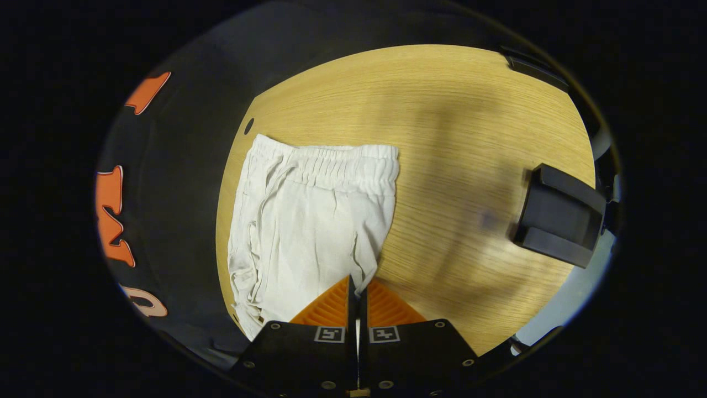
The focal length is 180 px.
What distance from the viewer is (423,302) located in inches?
4.53

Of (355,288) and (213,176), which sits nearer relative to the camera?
(355,288)

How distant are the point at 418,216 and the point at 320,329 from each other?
10.7 centimetres

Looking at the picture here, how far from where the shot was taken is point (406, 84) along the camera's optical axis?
0.139m

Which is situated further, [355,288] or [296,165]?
[296,165]

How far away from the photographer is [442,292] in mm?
108

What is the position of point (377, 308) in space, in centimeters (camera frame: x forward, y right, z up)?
(9.3, 1.4, -7.4)

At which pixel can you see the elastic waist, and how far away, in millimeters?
(337, 160), 173 millimeters

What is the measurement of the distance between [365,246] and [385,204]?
0.043 metres

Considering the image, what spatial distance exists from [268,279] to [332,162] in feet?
0.678

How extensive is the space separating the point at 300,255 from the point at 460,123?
0.214 m

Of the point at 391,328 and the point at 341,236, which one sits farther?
the point at 341,236

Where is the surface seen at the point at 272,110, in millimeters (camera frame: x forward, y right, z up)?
(308, -180, 231)

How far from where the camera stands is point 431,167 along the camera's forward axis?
0.124m

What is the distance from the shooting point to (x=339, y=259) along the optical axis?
0.509 feet

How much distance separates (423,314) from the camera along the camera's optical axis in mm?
113

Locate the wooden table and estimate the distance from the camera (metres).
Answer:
(453, 121), 0.114 metres

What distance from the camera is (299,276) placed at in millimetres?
182

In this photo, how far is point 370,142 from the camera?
0.520ft
